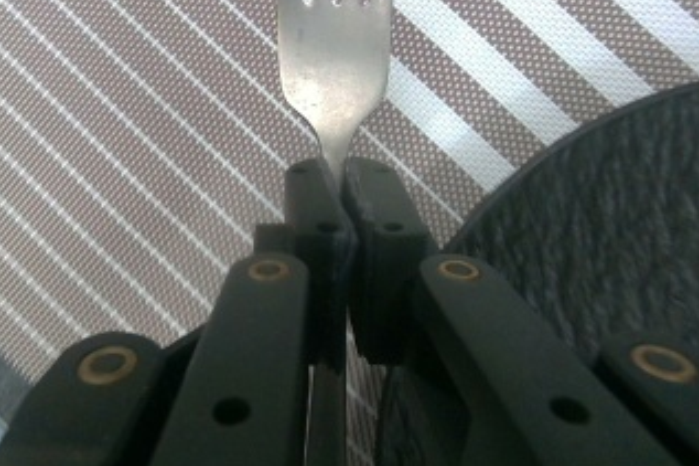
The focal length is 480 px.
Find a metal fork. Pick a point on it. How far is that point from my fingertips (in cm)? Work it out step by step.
Where the fingertips would meet: pixel (325, 224), depth: about 10.8 cm
Metal fork: pixel (334, 38), depth: about 13.2 cm
Ahead = object depth - fingertip depth = 13.2 - 10.8 = 2.4 cm
Right of the fingertips: about 0.3 cm
Down from the fingertips: about -5.2 cm
Distance = sqrt(ahead^2 + right^2 + down^2) = sqrt(2.4^2 + 0.3^2 + (-5.2)^2) = 5.7 cm
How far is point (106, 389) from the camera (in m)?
0.059
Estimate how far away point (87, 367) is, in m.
0.063
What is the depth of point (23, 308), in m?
0.163
